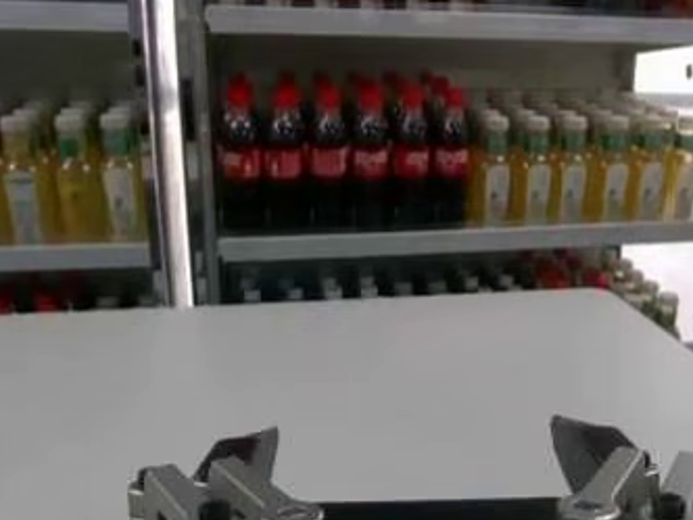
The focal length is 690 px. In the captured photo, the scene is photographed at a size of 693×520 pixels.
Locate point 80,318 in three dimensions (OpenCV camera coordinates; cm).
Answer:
(-24.9, 5.6, 66.3)

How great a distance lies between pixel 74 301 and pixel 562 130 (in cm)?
92.2

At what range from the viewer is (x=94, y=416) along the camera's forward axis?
494mm

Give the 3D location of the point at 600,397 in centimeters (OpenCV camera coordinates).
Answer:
(19.7, 10.7, 51.2)

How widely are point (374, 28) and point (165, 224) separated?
0.455m

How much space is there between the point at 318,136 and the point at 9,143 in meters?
0.477

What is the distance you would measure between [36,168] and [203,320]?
2.021ft

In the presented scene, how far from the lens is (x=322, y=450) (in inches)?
17.71

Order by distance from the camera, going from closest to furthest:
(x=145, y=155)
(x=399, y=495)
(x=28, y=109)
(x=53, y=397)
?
(x=399, y=495) → (x=53, y=397) → (x=145, y=155) → (x=28, y=109)

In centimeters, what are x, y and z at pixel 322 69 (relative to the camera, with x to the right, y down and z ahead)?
(-4.5, -37.9, 139.5)

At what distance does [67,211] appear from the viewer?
45.01 inches

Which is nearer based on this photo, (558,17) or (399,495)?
(399,495)

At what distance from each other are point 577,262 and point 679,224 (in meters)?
0.223

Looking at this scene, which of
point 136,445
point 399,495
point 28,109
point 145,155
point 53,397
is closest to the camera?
point 399,495

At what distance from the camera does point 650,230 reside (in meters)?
1.228

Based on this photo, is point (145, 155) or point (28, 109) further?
point (28, 109)

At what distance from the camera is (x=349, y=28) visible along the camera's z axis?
111.4 cm

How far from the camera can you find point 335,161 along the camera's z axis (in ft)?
3.815

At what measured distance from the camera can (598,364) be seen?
0.566 m

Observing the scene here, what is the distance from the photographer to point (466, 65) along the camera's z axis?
1475 millimetres

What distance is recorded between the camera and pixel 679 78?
1.547m

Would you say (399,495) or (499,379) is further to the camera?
(499,379)

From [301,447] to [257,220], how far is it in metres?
0.765
